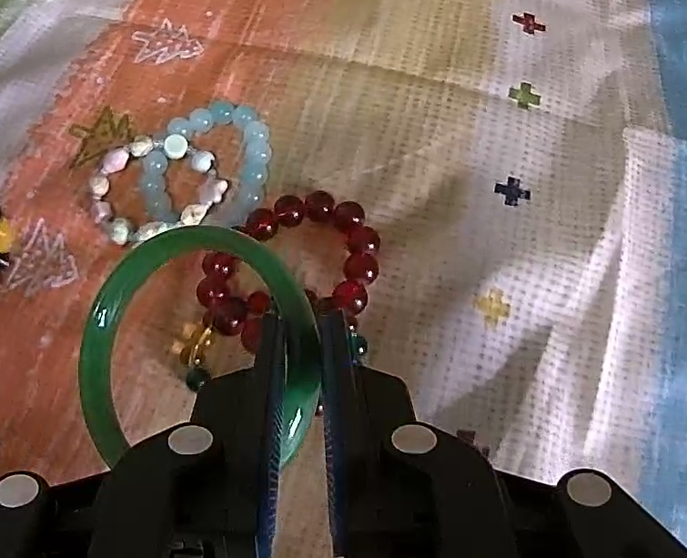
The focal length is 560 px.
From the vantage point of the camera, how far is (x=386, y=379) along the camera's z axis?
0.100 metres

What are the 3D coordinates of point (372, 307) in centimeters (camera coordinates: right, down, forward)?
(1.1, 1.1, 21.8)

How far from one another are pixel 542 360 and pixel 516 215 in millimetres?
63

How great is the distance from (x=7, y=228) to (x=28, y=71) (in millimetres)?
106

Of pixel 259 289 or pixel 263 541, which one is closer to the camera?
pixel 263 541

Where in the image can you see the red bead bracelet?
[359, 251]

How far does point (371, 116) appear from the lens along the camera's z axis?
251mm

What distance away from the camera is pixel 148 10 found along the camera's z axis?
28.0 centimetres

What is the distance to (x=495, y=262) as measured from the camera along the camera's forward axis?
0.222 metres

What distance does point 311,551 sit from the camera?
180mm

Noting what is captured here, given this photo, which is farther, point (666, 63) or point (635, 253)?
point (666, 63)

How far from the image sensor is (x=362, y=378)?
0.099m

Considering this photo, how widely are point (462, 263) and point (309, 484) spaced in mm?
104

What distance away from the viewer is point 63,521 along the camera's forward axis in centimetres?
6.7

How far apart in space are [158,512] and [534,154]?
0.229 m

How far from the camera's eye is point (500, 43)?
271 millimetres

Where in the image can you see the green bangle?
(105, 333)

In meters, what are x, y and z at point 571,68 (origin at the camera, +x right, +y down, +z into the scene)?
(0.124, -0.108, 0.266)

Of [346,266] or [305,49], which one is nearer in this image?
[346,266]
